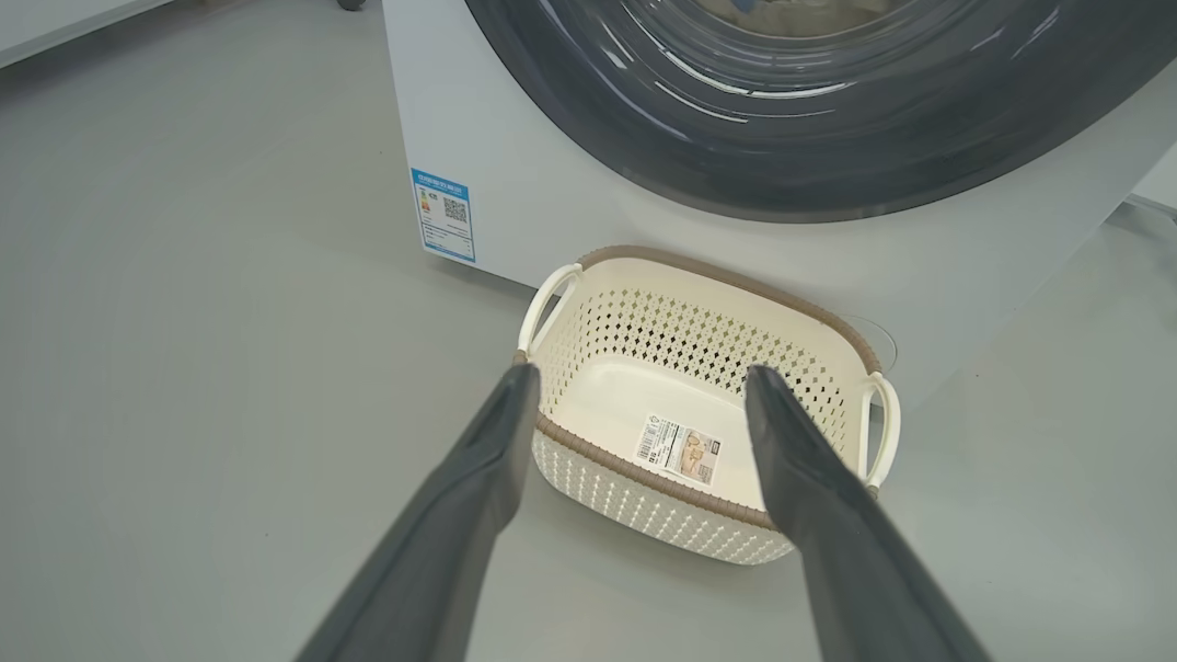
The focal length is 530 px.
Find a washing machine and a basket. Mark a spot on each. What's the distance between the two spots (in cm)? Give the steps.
Washing machine: at (854, 109), depth ≈ 35.0 cm
Basket: at (645, 346), depth ≈ 56.9 cm
Offset across the image ≈ 22.3 cm
Depth offset = 56.9 - 35.0 = 21.9 cm
Distance = √(offset across the image² + depth offset²) = √(22.3² + 21.9²) = 31.3 cm
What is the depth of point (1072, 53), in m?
0.28
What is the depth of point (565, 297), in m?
0.47
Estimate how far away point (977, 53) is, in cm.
30.8
